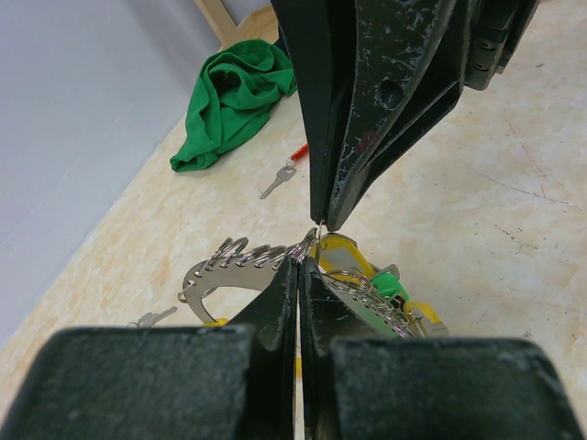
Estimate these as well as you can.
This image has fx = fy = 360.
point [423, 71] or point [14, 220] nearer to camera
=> Looks like point [423, 71].
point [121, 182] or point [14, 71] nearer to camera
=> Looks like point [14, 71].
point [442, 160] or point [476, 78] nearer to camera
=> Looks like point [476, 78].
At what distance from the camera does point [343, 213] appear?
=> Roughly 6.0 inches.
